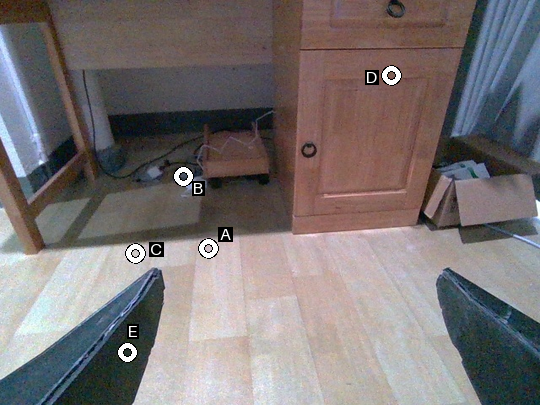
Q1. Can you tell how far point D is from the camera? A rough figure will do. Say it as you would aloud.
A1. Eight hundred forty-two millimetres

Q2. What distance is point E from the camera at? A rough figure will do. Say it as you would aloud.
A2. Eighty millimetres

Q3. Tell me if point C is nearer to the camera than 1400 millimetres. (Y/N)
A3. Y

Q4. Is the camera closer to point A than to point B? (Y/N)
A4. Y

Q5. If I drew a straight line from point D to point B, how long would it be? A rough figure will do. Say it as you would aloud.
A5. Nine hundred twelve millimetres

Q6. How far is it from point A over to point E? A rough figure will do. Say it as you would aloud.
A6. Nine hundred forty-two millimetres

